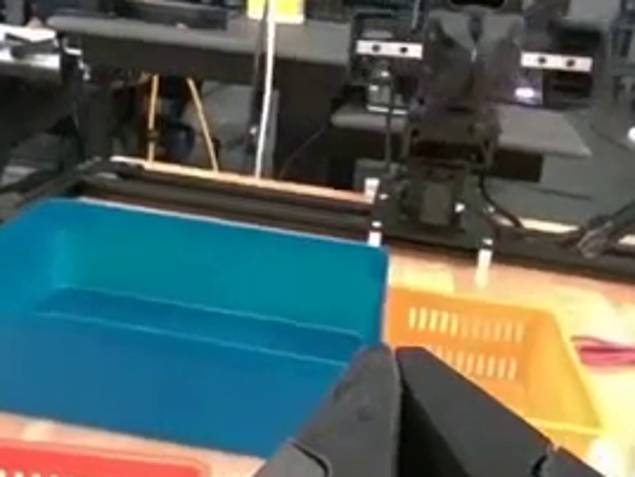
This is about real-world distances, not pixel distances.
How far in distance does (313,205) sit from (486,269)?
193 millimetres

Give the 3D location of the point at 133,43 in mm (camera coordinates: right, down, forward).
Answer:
(-258, -272, 1072)

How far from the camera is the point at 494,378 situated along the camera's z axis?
1.683ft

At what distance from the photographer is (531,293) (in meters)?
0.68

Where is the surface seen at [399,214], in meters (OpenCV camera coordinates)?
(0.080, -0.024, 0.762)

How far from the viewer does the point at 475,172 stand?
0.75 m

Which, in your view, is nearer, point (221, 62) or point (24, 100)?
point (221, 62)

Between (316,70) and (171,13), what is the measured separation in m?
0.25

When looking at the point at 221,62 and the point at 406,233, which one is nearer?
the point at 406,233

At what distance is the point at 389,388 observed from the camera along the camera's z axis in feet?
0.29

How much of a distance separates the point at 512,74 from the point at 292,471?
0.52m

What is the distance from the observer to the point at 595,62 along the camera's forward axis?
569 mm

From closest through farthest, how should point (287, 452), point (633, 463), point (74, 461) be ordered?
1. point (287, 452)
2. point (74, 461)
3. point (633, 463)

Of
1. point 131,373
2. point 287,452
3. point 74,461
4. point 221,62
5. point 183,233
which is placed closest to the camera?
point 287,452

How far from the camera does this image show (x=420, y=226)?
0.75 meters

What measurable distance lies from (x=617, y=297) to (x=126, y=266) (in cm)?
44.0

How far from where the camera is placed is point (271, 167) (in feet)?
3.58

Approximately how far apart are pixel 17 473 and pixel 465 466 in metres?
0.27

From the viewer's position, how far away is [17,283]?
0.50 metres

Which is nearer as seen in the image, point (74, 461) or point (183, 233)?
point (74, 461)

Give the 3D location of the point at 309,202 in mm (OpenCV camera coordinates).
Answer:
(-9, -37, 809)

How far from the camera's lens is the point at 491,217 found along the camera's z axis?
0.77 m

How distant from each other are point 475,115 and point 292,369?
395 millimetres
